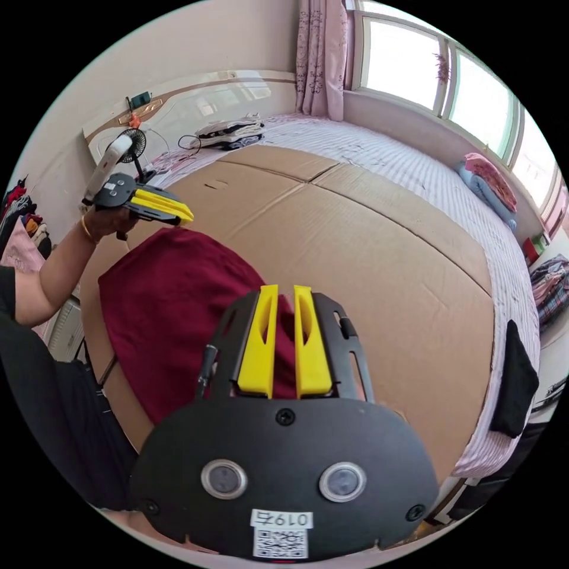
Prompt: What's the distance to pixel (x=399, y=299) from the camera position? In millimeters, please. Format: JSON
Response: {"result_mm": 376}

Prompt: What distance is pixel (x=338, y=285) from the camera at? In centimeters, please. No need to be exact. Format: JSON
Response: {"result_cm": 40}

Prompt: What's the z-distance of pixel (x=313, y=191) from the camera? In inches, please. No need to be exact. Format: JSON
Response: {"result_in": 24}

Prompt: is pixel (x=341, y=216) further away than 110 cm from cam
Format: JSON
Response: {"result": false}

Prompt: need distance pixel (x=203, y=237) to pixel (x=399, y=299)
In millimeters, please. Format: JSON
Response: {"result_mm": 592}

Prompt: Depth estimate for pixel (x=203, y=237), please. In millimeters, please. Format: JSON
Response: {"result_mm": 458}

